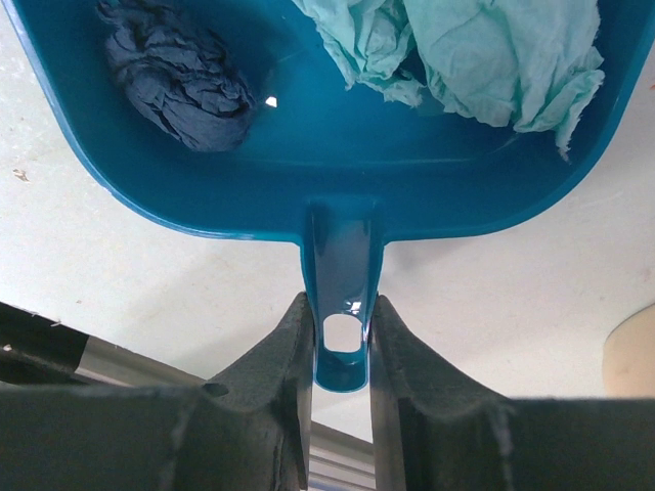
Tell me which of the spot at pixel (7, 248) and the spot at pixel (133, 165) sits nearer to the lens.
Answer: the spot at pixel (133, 165)
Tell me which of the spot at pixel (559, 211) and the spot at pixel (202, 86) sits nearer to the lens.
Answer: the spot at pixel (202, 86)
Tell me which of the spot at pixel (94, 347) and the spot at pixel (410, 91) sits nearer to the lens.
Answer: the spot at pixel (410, 91)
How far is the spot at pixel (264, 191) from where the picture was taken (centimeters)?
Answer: 11.4 centimeters
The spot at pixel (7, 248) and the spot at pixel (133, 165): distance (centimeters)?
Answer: 8.9 centimeters
